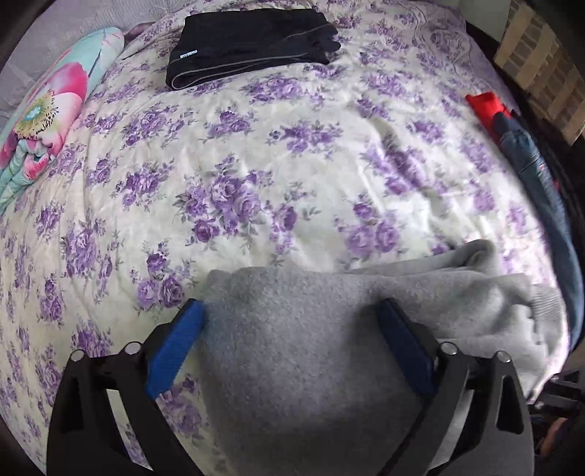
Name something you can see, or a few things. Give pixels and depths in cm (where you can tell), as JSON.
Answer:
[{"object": "rolled floral quilt", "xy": [48, 110]}, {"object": "floral bedspread", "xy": [256, 165], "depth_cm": 17.6}, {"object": "red garment", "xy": [486, 106]}]

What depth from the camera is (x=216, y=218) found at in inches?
6.34

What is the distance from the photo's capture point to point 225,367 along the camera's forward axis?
0.340 feet

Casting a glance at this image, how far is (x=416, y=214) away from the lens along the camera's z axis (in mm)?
167

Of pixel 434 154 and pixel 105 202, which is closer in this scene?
pixel 105 202

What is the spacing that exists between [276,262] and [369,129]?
165 mm

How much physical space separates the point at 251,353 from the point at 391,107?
11.27 inches

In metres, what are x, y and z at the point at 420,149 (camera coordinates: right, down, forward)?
(0.138, -0.096, 0.194)

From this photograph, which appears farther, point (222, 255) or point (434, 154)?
point (434, 154)

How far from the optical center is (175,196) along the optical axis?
16.8 centimetres

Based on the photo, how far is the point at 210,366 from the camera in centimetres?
10.9

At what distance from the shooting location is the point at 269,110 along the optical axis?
0.667 ft

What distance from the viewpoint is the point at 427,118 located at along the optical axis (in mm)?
217

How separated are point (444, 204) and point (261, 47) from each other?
0.299 m

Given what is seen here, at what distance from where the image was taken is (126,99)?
0.752 ft

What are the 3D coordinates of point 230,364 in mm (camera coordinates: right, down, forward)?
(-31, 66, 103)

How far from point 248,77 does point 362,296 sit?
285 mm

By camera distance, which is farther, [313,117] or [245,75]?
[245,75]
